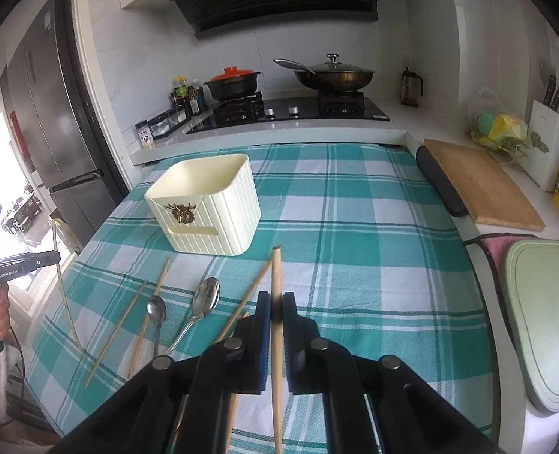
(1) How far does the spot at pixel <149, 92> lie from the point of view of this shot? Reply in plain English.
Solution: Maybe 83.2 cm.
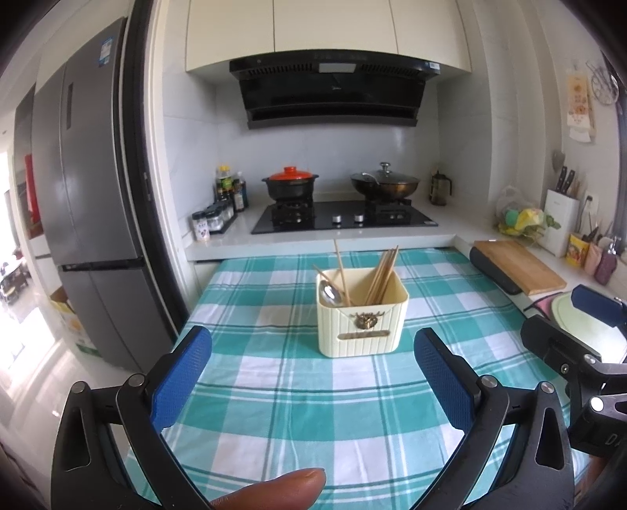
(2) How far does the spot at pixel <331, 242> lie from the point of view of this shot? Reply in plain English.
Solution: Maybe 81.9 cm.
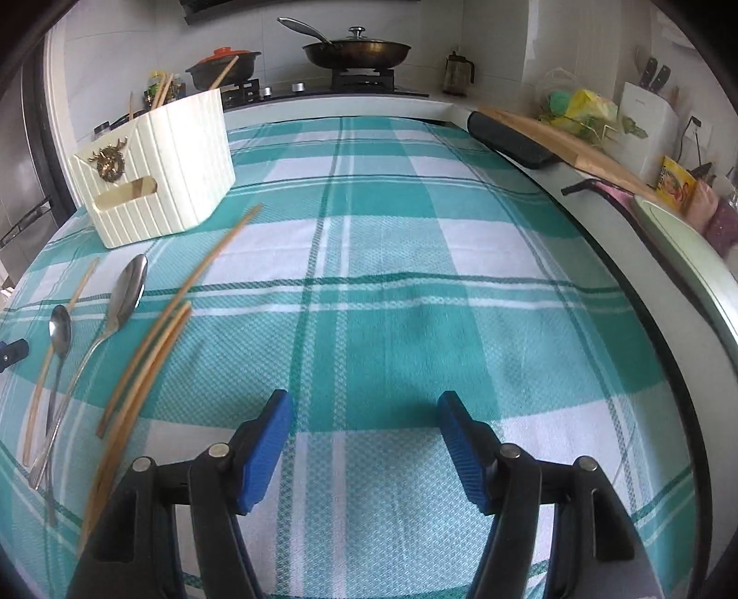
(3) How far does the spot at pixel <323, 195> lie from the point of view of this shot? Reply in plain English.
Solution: Maybe 25.3 cm.
